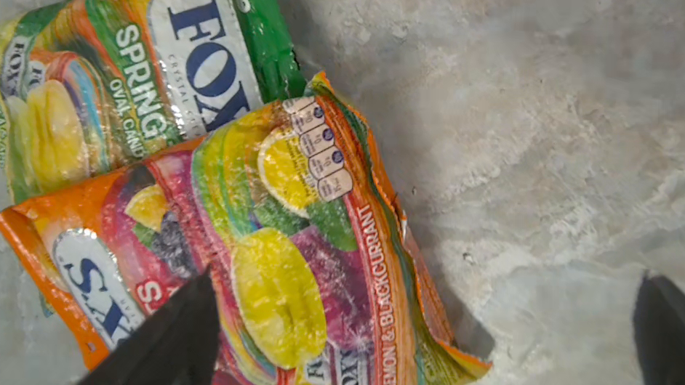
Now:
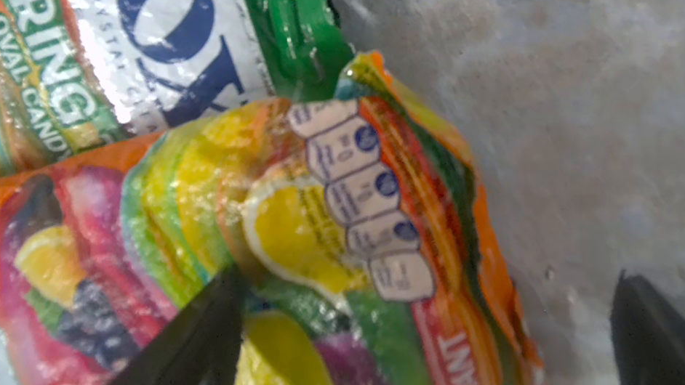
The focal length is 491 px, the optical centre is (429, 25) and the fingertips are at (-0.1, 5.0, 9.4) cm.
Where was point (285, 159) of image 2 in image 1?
[280, 125]
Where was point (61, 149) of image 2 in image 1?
[141, 154]
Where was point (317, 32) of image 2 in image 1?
[289, 75]
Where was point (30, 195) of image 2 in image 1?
[131, 174]
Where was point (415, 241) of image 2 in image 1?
[342, 162]
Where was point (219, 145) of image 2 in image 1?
[246, 126]
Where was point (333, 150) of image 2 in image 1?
[303, 118]
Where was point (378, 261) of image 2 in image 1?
[323, 179]
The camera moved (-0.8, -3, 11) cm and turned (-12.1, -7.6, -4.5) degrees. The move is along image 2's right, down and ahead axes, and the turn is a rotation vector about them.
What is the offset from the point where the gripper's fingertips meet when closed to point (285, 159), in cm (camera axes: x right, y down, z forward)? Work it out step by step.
Match in image 1: (280, 125)
Lens distortion: small
Without the rotation = (280, 125) rotated by (12.1, 7.6, 4.5) degrees = (348, 10)
Shift in y = 10 - 159 = -149 px
Pixels from centre = 10 - 25 = -15 px
Depth = (focal length * move down - pixels from centre * move ahead) / shift = (491 * (-3) - (-15) * 11) / (-149) = (-1473 - (-165)) / (-149) = -1308 / (-149) = 8.8 cm
Right of the camera: about -2.6 cm
Down from the camera: about 2.2 cm
From the fingertips = (right, down, depth) - fingertips = (-2.6, 2.2, 8.8) - (-0.1, 5.0, 9.4) = (-2.5, -2.8, -0.6) cm
Between the fingers? no
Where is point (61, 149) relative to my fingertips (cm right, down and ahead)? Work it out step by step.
Match in image 1: (141, 154)
Lens distortion: small
Without the rotation = (141, 154) rotated by (12.1, 7.6, 4.5) degrees = (225, 24)
Shift in x = 225 - 61 = 164 px
Pixels from centre = 225 - 429 = -204 px
Depth = (focal length * move right - pixels from centre * move ahead) / shift = (491 * (-0.8) - (-204) * 11) / 164 = (-392.8 - (-2244)) / 164 = 1851.2 / 164 = 11.3 cm
Right of the camera: about -8.5 cm
Down from the camera: about 2.7 cm
From the fingertips = (right, down, depth) - fingertips = (-8.5, 2.7, 11.3) - (-0.1, 5.0, 9.4) = (-8.4, -2.3, 1.9) cm
Between the fingers? no
